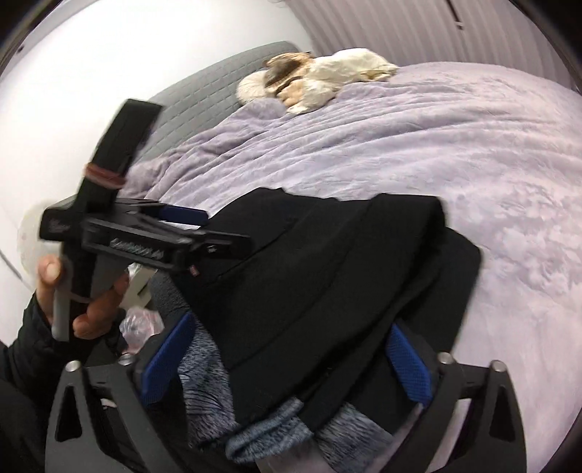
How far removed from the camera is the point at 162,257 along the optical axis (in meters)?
0.117

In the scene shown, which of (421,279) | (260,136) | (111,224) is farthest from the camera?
(260,136)

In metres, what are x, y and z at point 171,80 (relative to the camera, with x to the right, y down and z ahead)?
(-0.677, -1.005, 0.936)

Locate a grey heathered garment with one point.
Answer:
[262,429]

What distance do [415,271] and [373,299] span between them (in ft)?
0.129

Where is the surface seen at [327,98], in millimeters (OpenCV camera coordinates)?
(168, -591, 729)

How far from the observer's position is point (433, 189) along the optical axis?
0.730ft

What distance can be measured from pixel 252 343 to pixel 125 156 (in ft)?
0.472

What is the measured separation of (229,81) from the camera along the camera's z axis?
1.087m

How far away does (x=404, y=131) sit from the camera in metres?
0.346

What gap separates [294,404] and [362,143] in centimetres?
42.9

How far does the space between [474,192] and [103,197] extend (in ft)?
1.139

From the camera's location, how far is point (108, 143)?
9.4cm

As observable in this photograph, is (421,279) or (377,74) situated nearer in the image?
(421,279)

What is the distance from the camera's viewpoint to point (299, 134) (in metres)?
0.542

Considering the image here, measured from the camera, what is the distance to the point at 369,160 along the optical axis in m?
0.330

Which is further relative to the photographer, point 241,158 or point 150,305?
point 150,305

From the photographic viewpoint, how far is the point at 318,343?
11.5 centimetres
